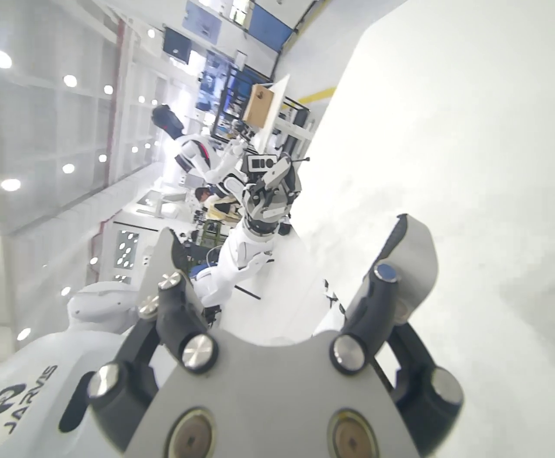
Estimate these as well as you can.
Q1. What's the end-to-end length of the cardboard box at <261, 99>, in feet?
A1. 1 ft

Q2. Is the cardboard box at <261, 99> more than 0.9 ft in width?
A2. no

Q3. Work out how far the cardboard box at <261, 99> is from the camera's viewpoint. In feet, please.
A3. 5 ft

